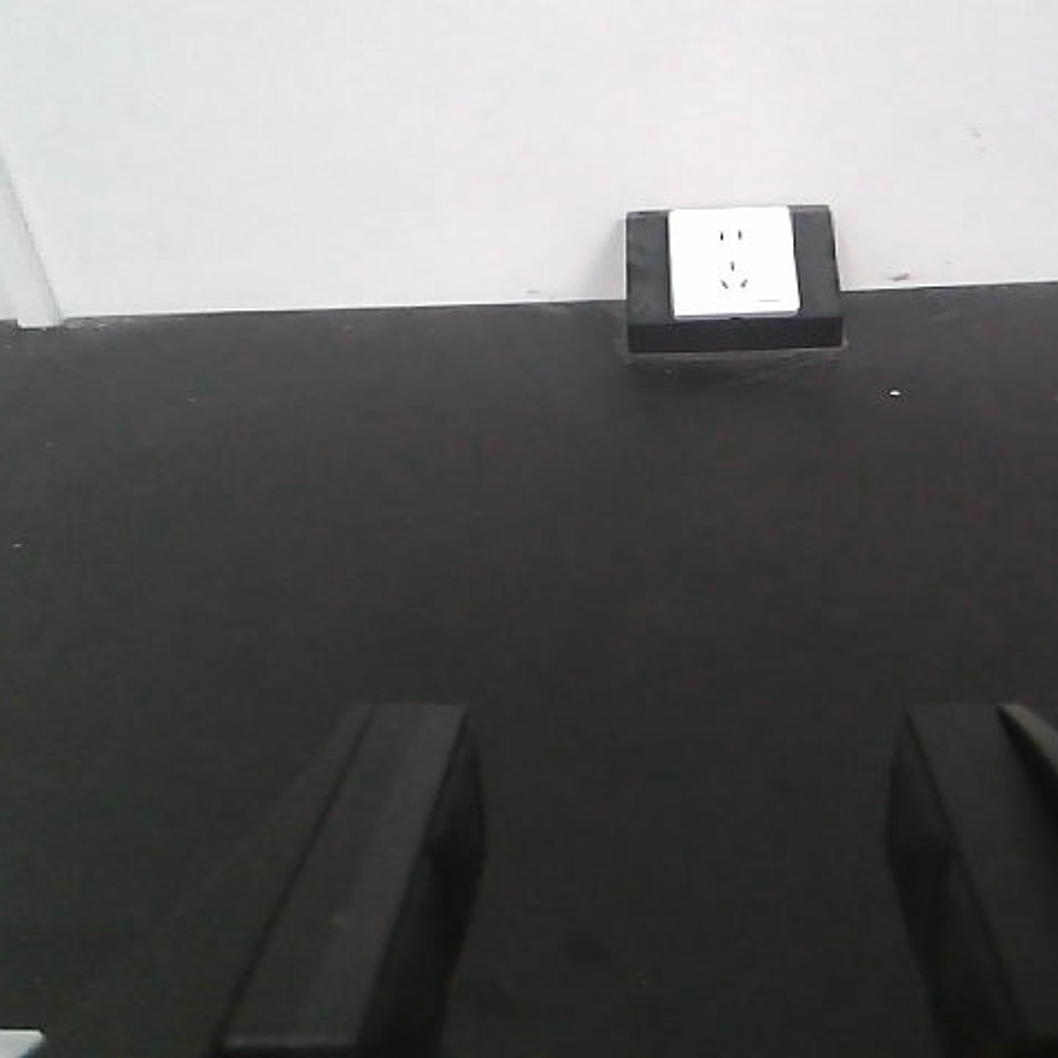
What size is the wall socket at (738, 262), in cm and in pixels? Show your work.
Real size ~ 8.4 cm
Edge pixels: (671, 265), (795, 260)
Size in pixels = sqrt((795 - 671)**2 + (265 - 260)**2) = 124 px
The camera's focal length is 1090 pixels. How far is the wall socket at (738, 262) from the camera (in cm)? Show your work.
Distance = focal length * real size / size in pixels = 1090 * 8.4 / 124 = 73.8 cm
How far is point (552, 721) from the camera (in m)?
0.47
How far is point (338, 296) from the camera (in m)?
0.81
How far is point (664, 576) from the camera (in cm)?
55.2
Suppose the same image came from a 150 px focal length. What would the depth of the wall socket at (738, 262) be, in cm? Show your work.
Distance = focal length * real size / size in pixels = 150 * 8.4 / 124 = 10.2 cm
